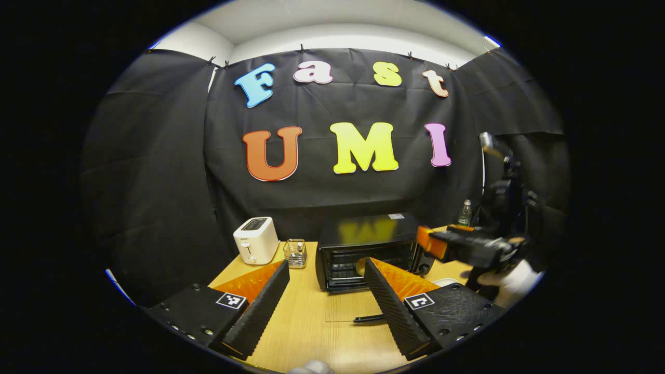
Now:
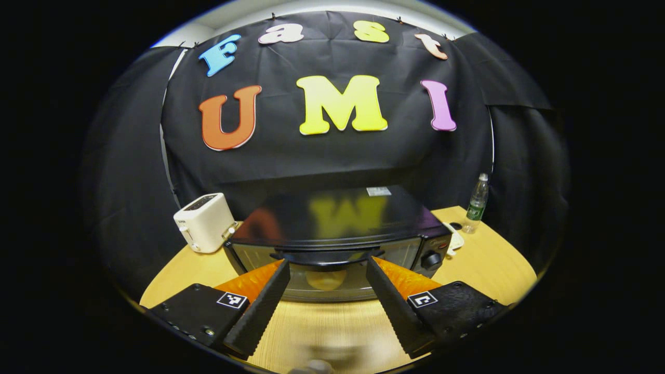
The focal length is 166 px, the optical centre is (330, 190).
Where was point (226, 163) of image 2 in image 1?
[271, 192]
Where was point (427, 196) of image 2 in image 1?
[427, 219]
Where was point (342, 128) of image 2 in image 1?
[365, 168]
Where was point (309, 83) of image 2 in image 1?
[340, 129]
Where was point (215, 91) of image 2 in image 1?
[257, 124]
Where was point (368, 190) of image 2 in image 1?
[389, 216]
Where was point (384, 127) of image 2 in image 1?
[396, 167]
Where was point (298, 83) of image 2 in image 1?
[331, 128]
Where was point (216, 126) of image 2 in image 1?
[262, 159]
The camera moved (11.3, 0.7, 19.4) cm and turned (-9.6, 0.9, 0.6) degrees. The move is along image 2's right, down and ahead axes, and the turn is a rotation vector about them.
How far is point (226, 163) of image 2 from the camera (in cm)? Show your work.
In image 1: (271, 192)
Lens distortion: too large to triangulate
Depth by eye ≈ 55.9 cm
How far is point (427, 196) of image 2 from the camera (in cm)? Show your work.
In image 1: (427, 219)
Lens distortion: too large to triangulate
Depth by eye ≈ 65.5 cm
